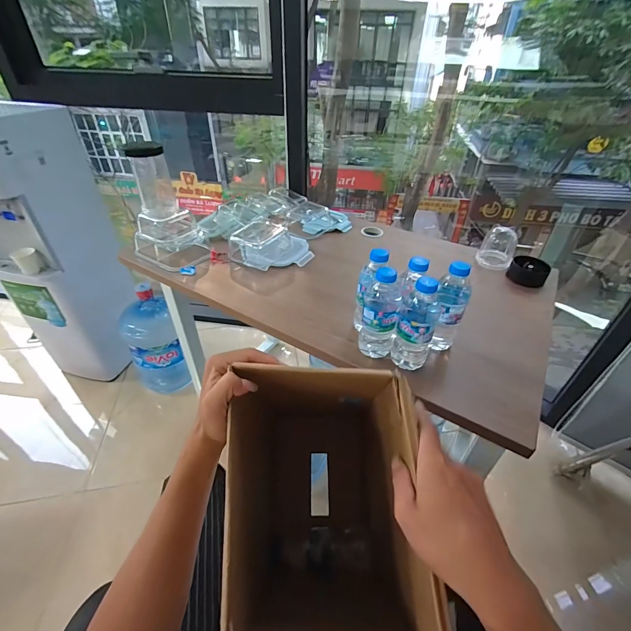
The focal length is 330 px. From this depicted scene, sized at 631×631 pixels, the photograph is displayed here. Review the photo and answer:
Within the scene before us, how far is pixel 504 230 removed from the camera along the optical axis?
2.703 feet

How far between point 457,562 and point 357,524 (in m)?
0.367

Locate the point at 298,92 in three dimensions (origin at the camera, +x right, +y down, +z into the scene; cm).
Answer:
(-5.4, -71.8, 105.9)

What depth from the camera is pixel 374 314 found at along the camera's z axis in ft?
1.757

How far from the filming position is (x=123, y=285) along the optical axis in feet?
4.940

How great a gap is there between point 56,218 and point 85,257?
207 mm

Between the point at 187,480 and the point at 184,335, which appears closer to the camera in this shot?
the point at 187,480

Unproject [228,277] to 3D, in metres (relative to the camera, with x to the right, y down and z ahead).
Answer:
(-0.208, -0.090, 0.785)

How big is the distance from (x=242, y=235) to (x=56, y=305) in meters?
0.802

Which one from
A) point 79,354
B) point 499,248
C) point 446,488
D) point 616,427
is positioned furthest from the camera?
point 79,354

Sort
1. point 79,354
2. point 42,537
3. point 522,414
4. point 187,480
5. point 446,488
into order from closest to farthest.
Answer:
point 446,488
point 187,480
point 522,414
point 42,537
point 79,354

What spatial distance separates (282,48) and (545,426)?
158.8 cm

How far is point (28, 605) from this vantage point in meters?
0.875

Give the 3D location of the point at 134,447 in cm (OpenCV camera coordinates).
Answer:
(-71.3, 52.1, 129.4)

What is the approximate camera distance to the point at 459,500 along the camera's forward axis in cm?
26.1

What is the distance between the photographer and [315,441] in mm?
655

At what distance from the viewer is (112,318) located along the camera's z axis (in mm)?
1498

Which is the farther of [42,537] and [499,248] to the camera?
[42,537]

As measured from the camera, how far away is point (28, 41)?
116.7 cm

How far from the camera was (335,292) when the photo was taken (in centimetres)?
75.3

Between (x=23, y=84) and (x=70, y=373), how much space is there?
44.45 inches

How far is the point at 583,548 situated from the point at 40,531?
5.299ft

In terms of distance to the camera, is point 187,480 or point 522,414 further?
point 522,414
